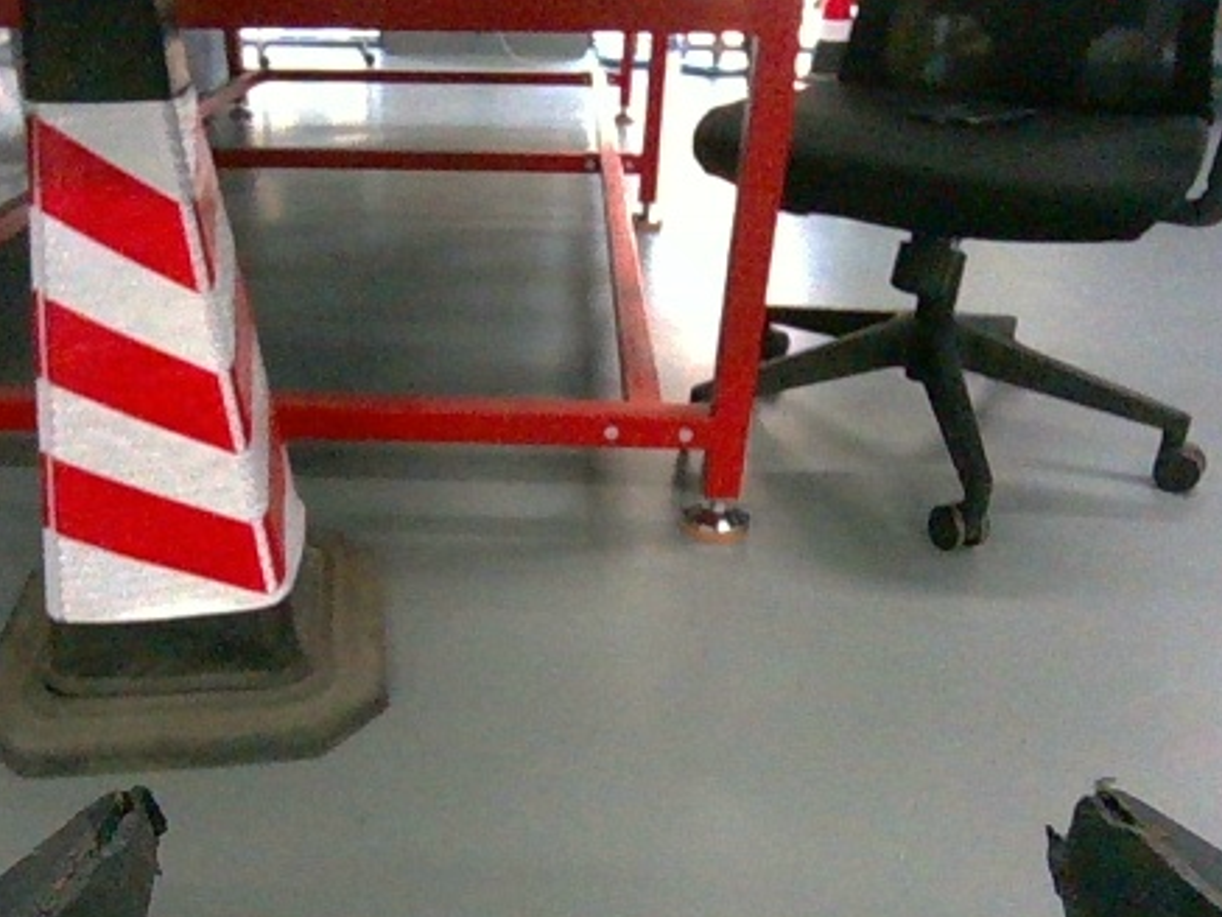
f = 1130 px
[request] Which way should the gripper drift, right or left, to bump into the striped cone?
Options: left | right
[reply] left
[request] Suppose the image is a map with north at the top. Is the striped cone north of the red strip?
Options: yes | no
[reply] no
